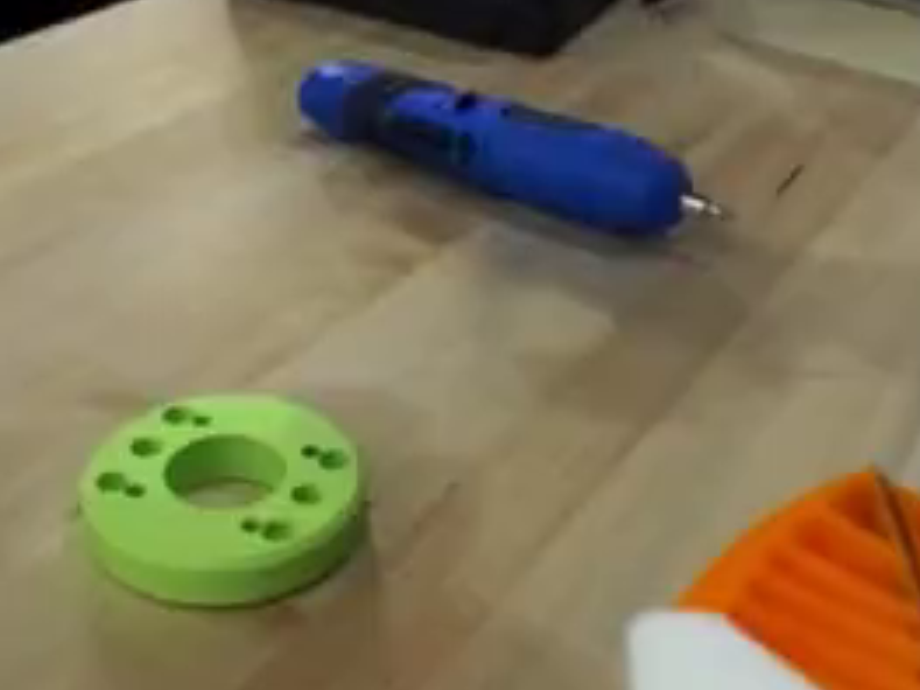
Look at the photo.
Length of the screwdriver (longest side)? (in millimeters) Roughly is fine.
215mm.

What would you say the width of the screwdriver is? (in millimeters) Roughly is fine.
46mm.

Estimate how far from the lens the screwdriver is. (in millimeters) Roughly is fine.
606mm.

